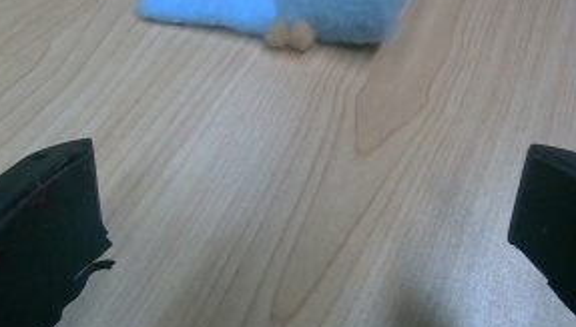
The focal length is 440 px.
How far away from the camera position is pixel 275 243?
12.6 centimetres

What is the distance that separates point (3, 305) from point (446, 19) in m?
0.176

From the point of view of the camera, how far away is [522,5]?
18.3 cm

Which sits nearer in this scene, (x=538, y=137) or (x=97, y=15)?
(x=538, y=137)

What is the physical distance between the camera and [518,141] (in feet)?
0.479

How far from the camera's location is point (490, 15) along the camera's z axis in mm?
179

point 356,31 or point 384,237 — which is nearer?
point 384,237

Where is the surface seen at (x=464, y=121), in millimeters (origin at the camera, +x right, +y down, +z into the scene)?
(60, -14, 150)

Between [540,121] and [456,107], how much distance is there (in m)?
0.028

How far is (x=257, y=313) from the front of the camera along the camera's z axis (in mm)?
116

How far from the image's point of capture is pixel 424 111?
153 millimetres

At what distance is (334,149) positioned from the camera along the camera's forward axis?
0.472 feet

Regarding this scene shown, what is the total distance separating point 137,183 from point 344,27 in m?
0.091

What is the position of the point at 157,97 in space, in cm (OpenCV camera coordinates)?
(-4.8, -2.4, 15.5)

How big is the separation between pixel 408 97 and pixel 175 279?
0.324 ft

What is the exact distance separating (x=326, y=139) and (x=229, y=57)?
0.171ft

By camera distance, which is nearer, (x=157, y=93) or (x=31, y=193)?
(x=31, y=193)

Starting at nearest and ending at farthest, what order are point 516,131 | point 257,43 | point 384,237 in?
1. point 384,237
2. point 516,131
3. point 257,43

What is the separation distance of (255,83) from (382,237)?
71mm

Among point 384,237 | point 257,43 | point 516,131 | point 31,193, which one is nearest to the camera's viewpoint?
point 31,193

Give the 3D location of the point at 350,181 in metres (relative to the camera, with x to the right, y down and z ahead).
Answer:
(0.019, 0.006, 0.138)

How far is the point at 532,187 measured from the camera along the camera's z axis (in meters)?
0.086

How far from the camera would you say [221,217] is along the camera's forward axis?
13.0cm
